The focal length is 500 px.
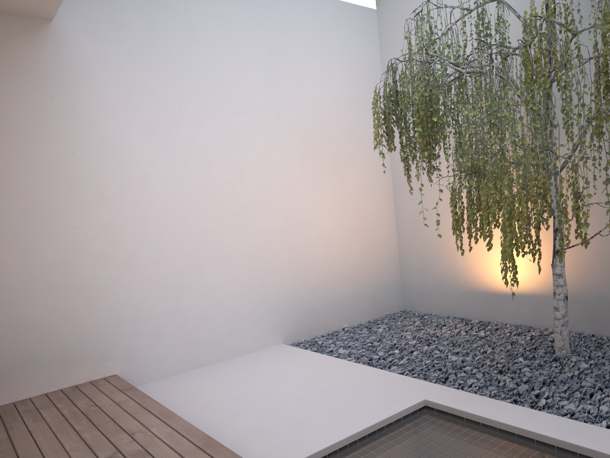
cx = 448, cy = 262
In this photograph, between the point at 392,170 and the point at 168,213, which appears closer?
the point at 168,213

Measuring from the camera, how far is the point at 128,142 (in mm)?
3671

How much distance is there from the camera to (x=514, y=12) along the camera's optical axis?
11.3 ft

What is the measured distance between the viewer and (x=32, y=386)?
3.32m

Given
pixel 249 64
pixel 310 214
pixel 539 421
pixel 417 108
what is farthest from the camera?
pixel 310 214

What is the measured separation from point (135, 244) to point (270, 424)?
192 cm

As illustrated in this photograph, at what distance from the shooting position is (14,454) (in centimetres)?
244

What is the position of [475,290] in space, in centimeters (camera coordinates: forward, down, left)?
(486, 27, -29)

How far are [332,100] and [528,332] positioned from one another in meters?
2.93

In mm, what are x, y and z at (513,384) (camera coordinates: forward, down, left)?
(3114, 758, -432)

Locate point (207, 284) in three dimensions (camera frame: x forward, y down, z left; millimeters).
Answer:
(4107, 179, 1952)

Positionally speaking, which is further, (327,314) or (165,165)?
(327,314)

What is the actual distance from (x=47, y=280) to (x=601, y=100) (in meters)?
3.88

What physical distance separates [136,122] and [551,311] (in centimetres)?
358

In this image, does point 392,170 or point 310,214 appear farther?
point 392,170

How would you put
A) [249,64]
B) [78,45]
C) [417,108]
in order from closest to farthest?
[417,108] → [78,45] → [249,64]

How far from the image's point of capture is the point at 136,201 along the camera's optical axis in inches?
146

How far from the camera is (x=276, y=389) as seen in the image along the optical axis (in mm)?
3410

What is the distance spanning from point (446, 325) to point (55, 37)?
3.71 metres

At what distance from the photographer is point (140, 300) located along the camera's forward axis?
12.3 feet

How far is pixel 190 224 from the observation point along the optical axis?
400 cm

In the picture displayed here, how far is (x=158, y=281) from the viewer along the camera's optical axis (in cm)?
384

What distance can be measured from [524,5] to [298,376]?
3.36m
